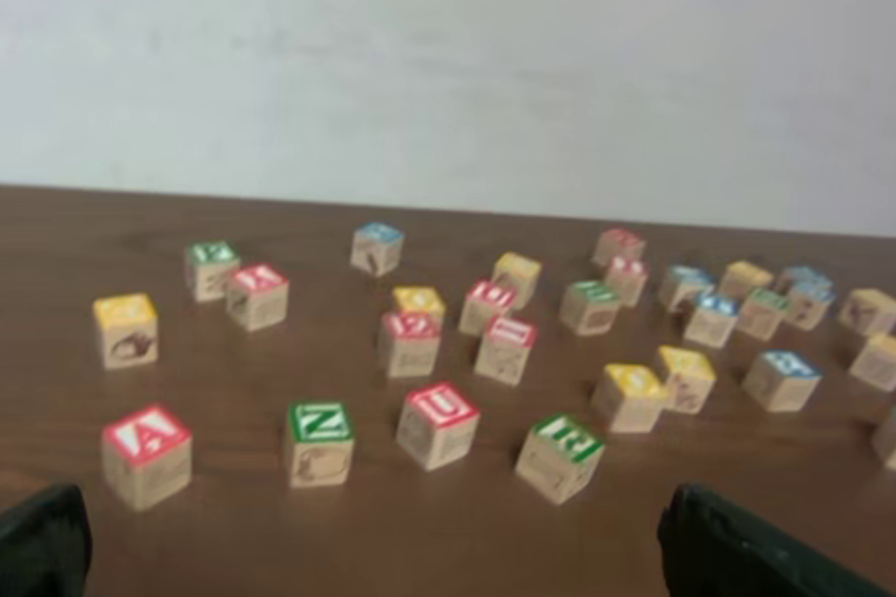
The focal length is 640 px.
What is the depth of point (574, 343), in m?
0.475
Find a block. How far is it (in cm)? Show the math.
Location: (144, 444)
Edge pixels: (104, 478), (189, 436)
Size in the image = sqrt((189 - 104)^2 + (478 - 436)^2) = 95 px
Real size: about 4.5 cm
Depth = focal length * real size / size in the image = 640 * 4.5 / 95 = 30.3 cm
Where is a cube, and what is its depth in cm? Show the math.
Location: (560, 454)
Edge pixels: (535, 488), (582, 426)
Size in the image = sqrt((582 - 535)^2 + (488 - 426)^2) = 78 px
Real size: about 4.1 cm
Depth = focal length * real size / size in the image = 640 * 4.1 / 78 = 33.6 cm
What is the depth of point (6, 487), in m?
0.291
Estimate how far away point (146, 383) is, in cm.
36.6
